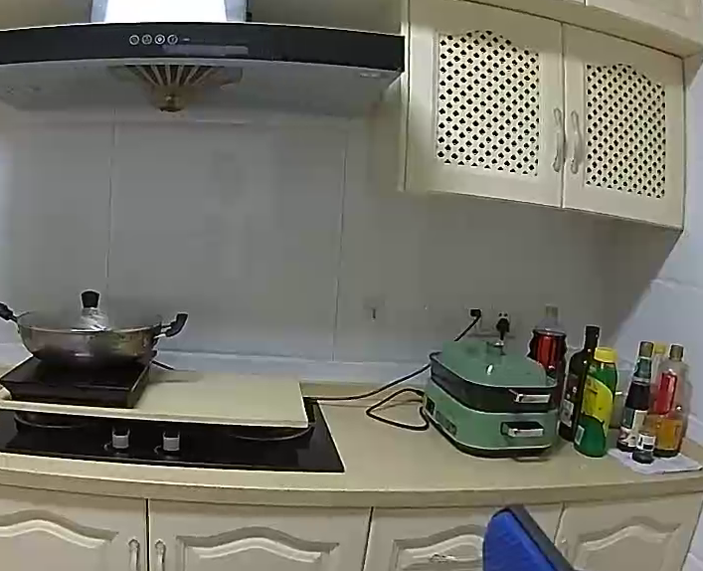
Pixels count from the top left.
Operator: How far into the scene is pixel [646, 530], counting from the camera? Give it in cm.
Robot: 116.6 cm
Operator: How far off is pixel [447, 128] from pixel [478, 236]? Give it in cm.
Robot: 42.9 cm
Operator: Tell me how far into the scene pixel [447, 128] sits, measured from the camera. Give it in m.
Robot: 1.257 m
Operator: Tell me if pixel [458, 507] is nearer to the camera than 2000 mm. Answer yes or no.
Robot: yes
